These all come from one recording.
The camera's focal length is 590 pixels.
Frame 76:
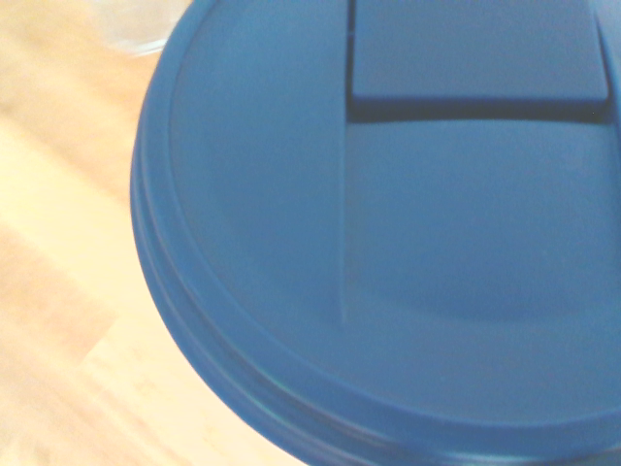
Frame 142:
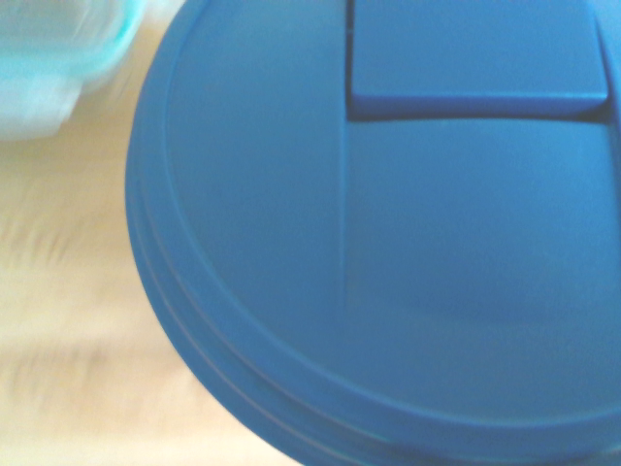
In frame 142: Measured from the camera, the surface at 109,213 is 37.6 centimetres away.
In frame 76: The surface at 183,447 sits 38.5 centimetres from the camera.
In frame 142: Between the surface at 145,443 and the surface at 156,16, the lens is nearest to the surface at 145,443.
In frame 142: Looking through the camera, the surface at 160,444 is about 33.4 centimetres away.
